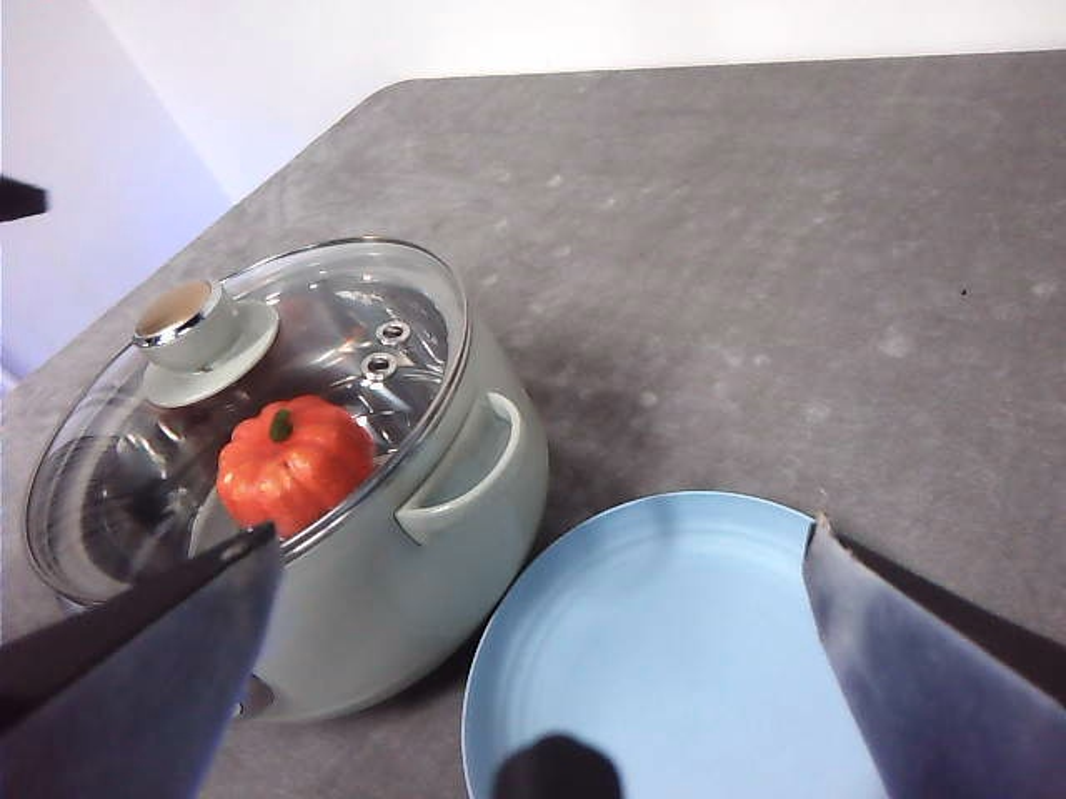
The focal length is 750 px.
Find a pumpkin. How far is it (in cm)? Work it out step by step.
Pixel: (297, 465)
Endpoints: (225, 509), (353, 419)
Apparent size = √((353 − 225)² + (509 − 419)²) = 156 px
Real size ≈ 7.9 cm
Distance from the camera = focal length × real size ÷ apparent size = 750 × 7.9 ÷ 156 = 38.0 cm
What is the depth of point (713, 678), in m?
0.342
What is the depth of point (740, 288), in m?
0.513
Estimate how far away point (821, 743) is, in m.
0.309
